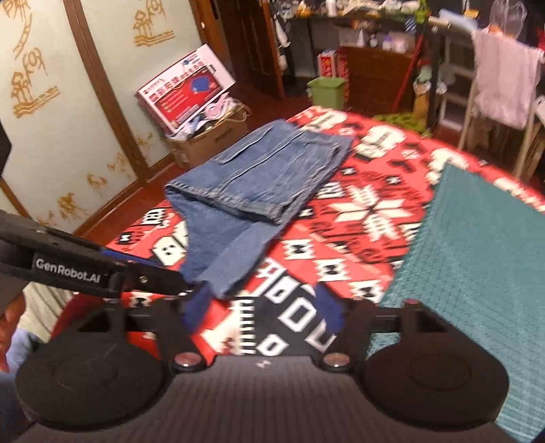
Depth estimate for point 126,189, please. 4.5 feet.
How far are point 460,219 and point 355,51 from each other? 5.4 feet.
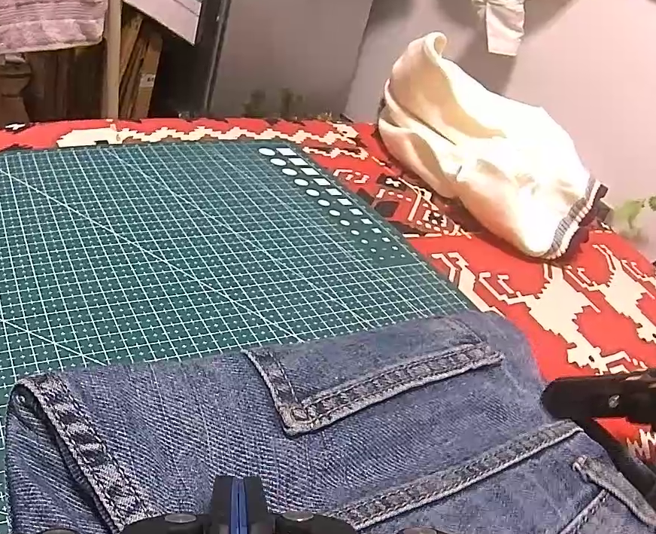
Depth estimate for point 644,178, please. 4.0 feet.
How far are point 304,106 and point 644,178 from each other? 3.5 feet.
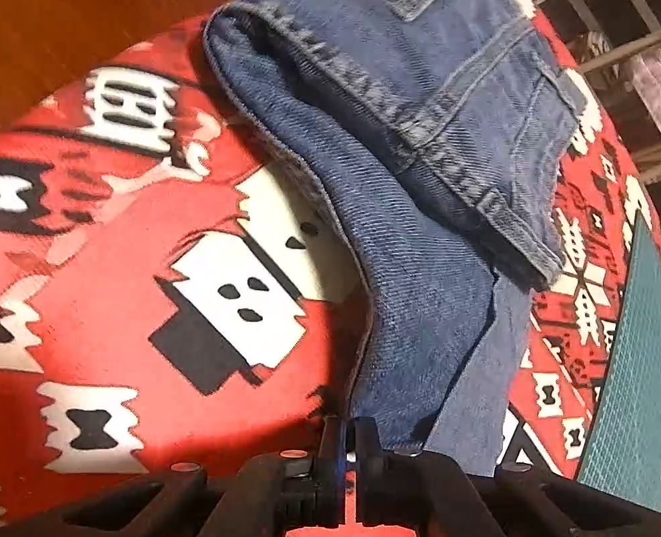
Depth estimate for point 609,354, please. 1.1 feet.
How far are point 201,303 and point 7,173 from each other? 0.3 feet.
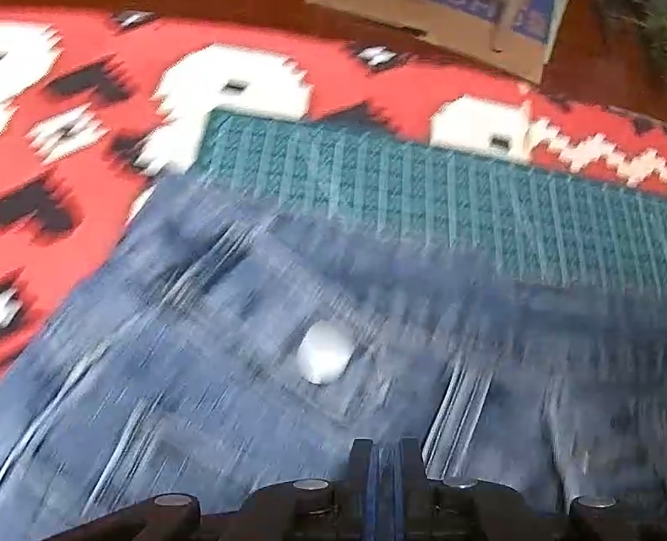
Depth estimate for point 247,255, please. 0.7 feet.
How far are point 284,300 and point 527,45 from each other? 3.7 feet.
